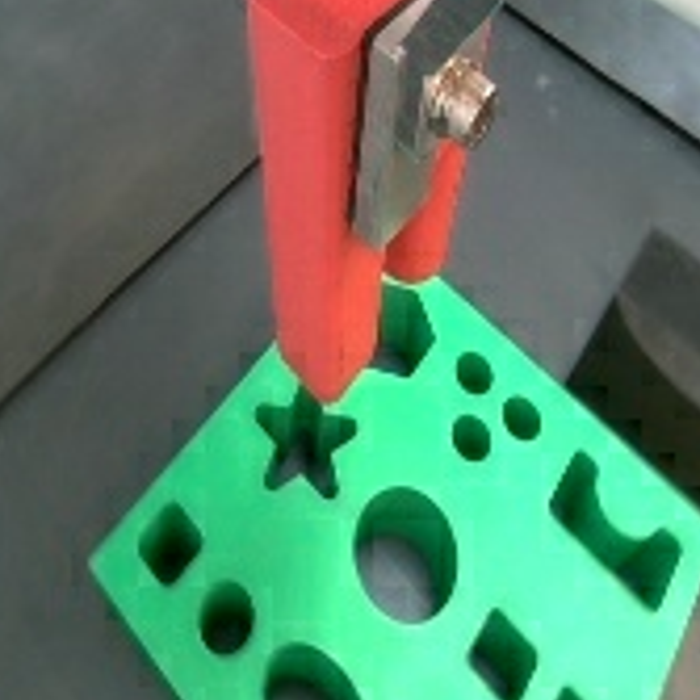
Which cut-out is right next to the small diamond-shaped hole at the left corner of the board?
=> A small round hole
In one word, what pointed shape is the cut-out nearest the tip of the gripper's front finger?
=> Star
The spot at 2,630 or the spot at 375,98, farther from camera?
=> The spot at 2,630 is the more distant one.
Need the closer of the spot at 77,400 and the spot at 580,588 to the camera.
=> The spot at 580,588, I think.
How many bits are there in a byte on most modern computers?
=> Eight bits
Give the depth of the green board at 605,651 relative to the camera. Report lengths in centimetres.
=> About 33.2 cm.
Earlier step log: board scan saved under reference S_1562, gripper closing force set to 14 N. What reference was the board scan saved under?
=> The board scan was saved under reference S_1562.
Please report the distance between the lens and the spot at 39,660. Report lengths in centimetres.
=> I'd estimate 34.2 cm.
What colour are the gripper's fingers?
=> The gripper's fingers are red.
